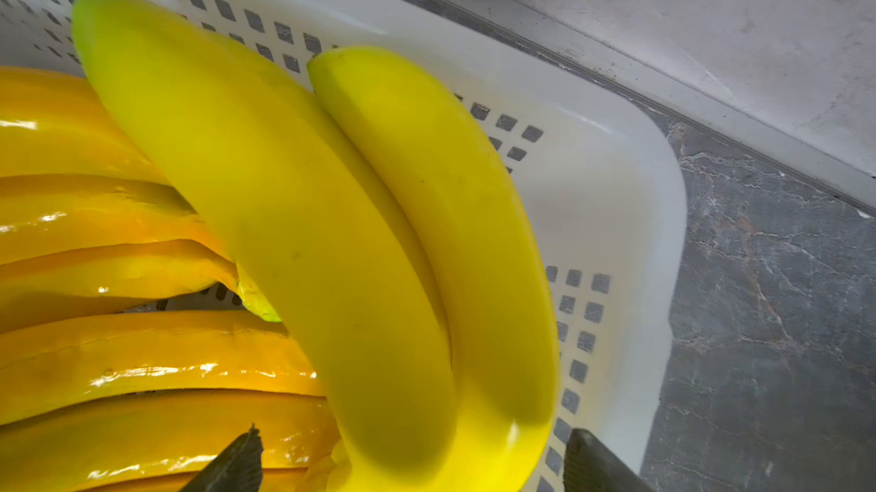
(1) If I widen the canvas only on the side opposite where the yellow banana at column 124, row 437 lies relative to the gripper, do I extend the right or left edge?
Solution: Right.
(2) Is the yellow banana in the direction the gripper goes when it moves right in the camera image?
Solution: No.
